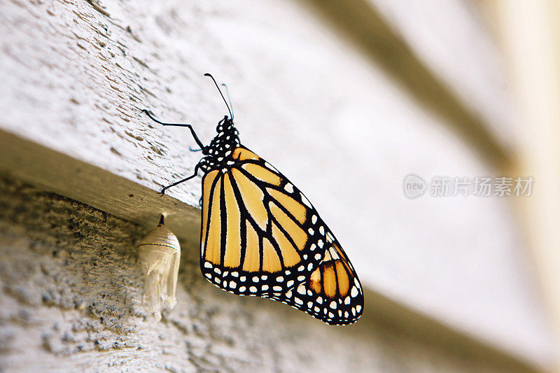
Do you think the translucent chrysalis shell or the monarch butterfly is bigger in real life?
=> the monarch butterfly
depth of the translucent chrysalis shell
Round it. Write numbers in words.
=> twelve centimetres
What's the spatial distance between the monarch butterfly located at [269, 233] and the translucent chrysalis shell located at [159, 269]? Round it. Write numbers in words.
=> four centimetres
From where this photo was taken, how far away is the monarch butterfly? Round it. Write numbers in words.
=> fifteen centimetres
